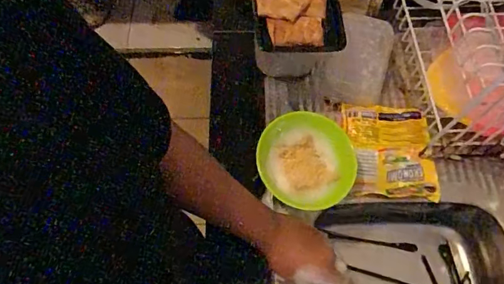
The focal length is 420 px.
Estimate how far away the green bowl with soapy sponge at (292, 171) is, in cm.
66.6
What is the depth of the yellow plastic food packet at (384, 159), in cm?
71.5
